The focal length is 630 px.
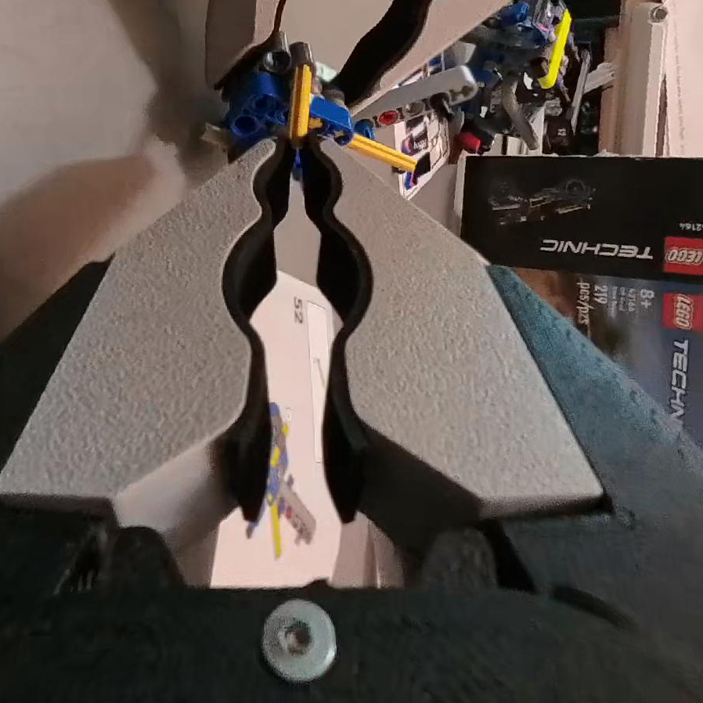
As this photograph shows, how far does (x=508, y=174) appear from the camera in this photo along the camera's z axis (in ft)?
1.27

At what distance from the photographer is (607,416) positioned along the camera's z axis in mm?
79

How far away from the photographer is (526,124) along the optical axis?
0.35m

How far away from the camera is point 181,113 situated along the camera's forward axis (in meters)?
0.15

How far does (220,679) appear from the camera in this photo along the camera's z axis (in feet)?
0.18

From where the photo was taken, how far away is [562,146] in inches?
13.80

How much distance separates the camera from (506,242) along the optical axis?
1.291ft

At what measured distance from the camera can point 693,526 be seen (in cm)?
7.1
